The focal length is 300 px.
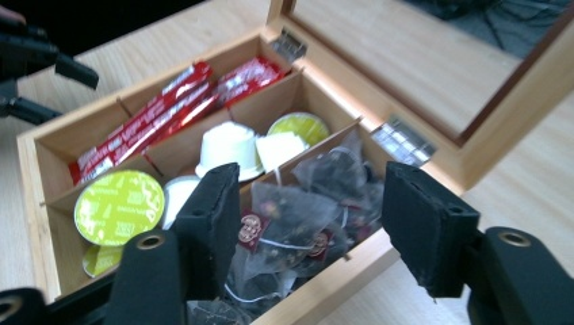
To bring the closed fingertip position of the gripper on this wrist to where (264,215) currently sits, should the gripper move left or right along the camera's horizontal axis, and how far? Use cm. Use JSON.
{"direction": "left", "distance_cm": 2.1}

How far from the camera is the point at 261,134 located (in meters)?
0.259

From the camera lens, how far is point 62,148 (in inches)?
9.55

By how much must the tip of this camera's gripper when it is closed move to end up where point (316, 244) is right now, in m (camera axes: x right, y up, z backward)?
(0.009, -0.042, -0.062)

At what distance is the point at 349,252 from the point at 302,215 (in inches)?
1.29

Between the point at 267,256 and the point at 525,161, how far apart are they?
0.248 m

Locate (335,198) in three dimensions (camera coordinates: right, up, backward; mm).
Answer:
(31, -23, -190)

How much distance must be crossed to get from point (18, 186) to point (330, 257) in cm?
32.5

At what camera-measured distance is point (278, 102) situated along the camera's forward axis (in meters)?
0.247

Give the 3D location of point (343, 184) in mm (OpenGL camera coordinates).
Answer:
(37, -15, -190)

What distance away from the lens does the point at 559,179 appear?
0.247m

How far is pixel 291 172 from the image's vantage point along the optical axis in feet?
0.636

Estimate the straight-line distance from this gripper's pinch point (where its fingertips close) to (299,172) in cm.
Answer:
7.8

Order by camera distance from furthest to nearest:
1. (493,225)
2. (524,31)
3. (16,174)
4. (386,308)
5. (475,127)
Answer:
(524,31), (16,174), (493,225), (386,308), (475,127)

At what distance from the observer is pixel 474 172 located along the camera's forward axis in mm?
167

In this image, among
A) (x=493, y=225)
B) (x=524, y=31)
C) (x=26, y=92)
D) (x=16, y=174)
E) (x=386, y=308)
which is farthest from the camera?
(x=524, y=31)

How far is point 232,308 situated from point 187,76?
18.6cm

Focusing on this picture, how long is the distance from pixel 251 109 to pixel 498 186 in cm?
21.8

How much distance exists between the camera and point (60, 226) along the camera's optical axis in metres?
0.190

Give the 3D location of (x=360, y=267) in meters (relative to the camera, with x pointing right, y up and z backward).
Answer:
(0.038, -0.054, -0.152)

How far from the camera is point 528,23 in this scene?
1.351 metres

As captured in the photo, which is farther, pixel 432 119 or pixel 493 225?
pixel 493 225

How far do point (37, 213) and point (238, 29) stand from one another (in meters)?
0.329

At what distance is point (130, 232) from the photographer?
0.600ft

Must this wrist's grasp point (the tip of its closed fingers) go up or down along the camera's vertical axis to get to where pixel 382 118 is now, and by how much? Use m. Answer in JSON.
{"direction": "up", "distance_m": 0.037}

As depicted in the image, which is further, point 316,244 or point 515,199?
point 515,199

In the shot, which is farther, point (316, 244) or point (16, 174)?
point (16, 174)
